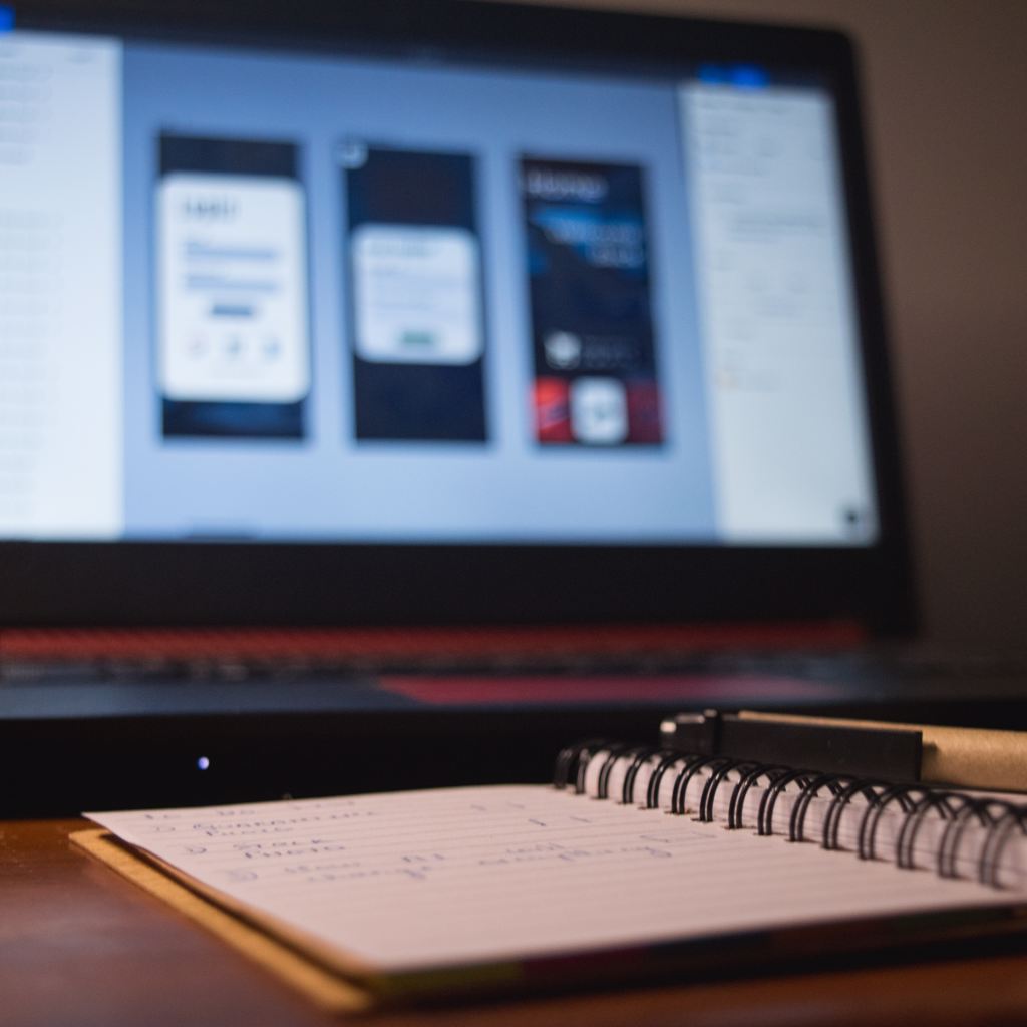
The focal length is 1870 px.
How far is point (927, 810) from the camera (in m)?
0.253
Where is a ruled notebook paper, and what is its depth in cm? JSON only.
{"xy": [512, 872], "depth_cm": 25.2}
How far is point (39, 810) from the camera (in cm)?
33.0
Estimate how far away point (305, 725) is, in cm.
33.3
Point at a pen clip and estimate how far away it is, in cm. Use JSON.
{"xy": [799, 744], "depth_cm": 29.6}
